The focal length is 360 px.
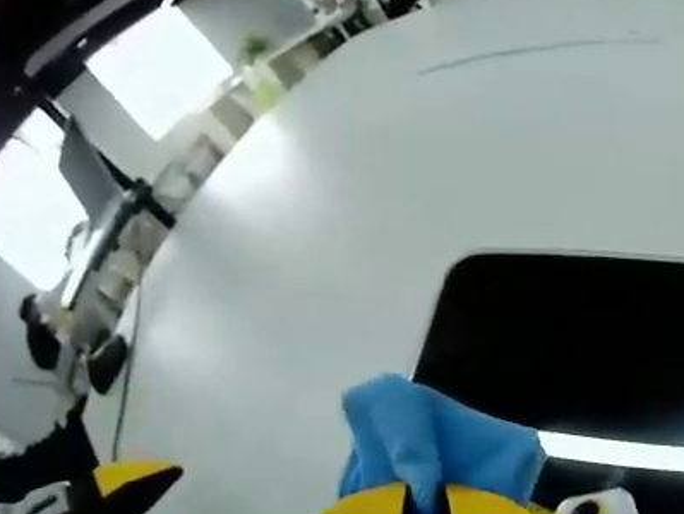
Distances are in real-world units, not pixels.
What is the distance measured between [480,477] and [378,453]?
0.036m

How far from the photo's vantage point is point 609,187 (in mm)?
157

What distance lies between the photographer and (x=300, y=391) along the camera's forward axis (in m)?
0.192

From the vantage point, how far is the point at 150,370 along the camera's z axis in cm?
34.1

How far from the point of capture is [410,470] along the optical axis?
95 millimetres

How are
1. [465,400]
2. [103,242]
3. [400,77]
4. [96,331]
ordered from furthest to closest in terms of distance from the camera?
[96,331], [103,242], [400,77], [465,400]

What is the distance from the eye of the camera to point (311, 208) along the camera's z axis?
32.1 centimetres

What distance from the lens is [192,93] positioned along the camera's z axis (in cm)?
426.3

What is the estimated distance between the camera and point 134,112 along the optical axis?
3871 millimetres

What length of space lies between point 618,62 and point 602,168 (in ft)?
0.591

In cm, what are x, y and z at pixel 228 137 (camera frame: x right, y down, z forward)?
(-143.8, -151.3, 421.8)

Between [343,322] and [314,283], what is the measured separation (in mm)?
49

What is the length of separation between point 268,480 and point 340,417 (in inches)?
2.28

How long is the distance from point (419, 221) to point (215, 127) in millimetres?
4589

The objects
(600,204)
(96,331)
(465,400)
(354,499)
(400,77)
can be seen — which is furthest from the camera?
(96,331)

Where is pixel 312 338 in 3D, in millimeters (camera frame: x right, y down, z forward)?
(-18, 48, 213)

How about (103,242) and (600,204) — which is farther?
(103,242)

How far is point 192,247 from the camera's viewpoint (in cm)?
47.0

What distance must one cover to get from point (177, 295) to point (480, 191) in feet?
1.155

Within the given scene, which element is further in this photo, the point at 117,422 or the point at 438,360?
the point at 117,422

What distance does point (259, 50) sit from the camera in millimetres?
3551

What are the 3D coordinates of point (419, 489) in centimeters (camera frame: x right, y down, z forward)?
(2.1, 6.8, 8.9)

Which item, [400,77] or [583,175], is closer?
[583,175]
